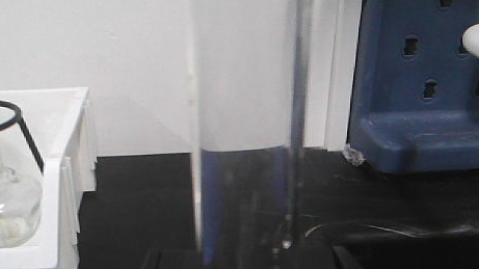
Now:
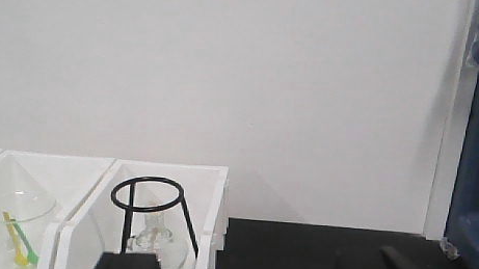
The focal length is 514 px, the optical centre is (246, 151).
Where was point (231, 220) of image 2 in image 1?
[103, 158]
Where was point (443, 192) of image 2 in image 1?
[341, 95]
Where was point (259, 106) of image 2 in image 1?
[118, 9]
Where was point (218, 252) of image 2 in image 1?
[86, 193]
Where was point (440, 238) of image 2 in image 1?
[342, 147]
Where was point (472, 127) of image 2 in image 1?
[366, 14]
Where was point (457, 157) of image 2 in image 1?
[353, 52]
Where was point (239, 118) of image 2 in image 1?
[95, 28]
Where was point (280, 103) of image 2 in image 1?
[144, 3]
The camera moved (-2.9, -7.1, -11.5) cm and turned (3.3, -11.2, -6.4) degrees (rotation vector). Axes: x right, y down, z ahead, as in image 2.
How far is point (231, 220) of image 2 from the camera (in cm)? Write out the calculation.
Same point in image 1: (103, 158)
Lens distortion: small
Without the rotation = (103, 158) rotated by (-3.3, 11.2, 6.4) degrees = (205, 177)
Disparity in y = 177 - 220 = -43 px
Pixels from centre = 177 - 151 = 26 px
Depth = (focal length * move down - pixels from centre * move ahead) / disparity = (514 * (-7.1) - 26 * (-11.5)) / (-43) = (-3649.4 - (-299)) / (-43) = -3350.4 / (-43) = 77.9 cm
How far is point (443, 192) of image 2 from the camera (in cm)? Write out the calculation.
Same point in image 1: (341, 95)
Lens distortion: small
Without the rotation = (341, 95) rotated by (-3.3, 11.2, 6.4) degrees = (454, 140)
Disparity in y = 140 - 192 = -52 px
Pixels from centre = 140 - 151 = -11 px
Depth = (focal length * move down - pixels from centre * move ahead) / disparity = (514 * (-7.1) - (-11) * (-11.5)) / (-52) = (-3649.4 - 126.5) / (-52) = -3775.9 / (-52) = 72.6 cm
